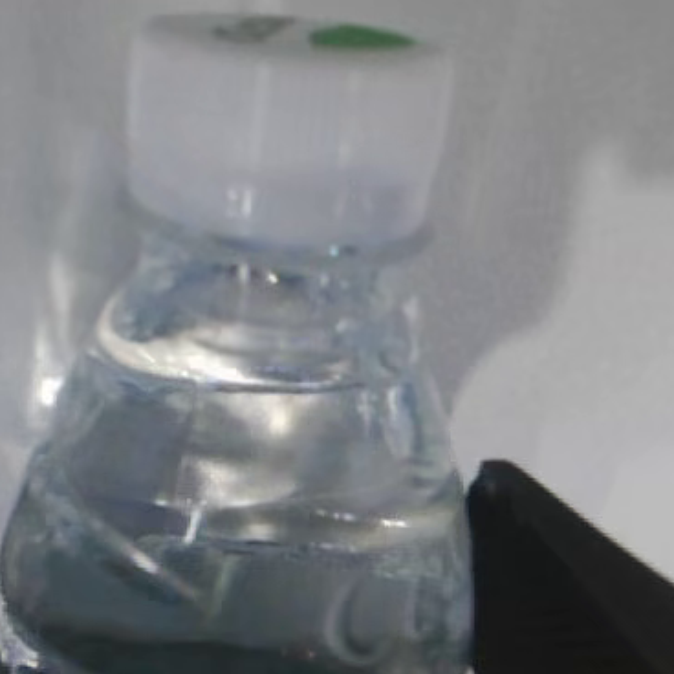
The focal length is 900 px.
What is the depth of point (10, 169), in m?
0.12
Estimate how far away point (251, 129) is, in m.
0.11
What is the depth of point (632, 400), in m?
0.14
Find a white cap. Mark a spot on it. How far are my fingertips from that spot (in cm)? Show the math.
Where the fingertips would meet: pixel (216, 488), depth ~ 12.1 cm
White cap: pixel (281, 130), depth ~ 11.3 cm
Ahead = object depth - fingertip depth = 11.3 - 12.1 = -0.8 cm
Right of the fingertips ~ 0.8 cm
Down from the fingertips ~ -4.7 cm
Distance = sqrt(ahead**2 + right**2 + down**2) = sqrt((-0.8)**2 + 0.8**2 + (-4.7)**2) = 4.8 cm
